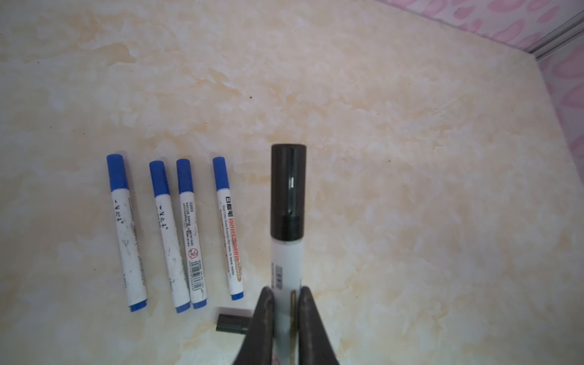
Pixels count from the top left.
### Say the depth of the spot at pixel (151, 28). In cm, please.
25.7 centimetres

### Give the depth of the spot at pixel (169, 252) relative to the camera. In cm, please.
19.0 centimetres

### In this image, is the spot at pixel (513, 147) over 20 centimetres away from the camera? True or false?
true

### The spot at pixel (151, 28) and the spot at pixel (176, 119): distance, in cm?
12.4 centimetres

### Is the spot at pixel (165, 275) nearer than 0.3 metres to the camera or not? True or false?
true

